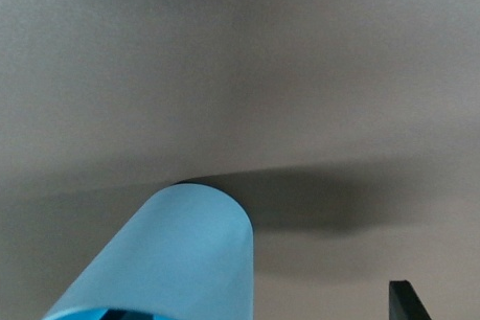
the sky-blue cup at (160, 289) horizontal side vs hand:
left
